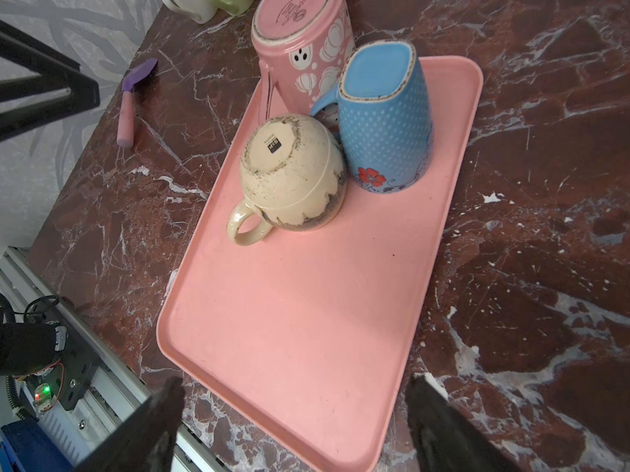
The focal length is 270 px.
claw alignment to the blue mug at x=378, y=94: Right by 2.4 inches; up by 3.5 inches
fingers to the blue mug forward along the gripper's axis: 5.5 inches
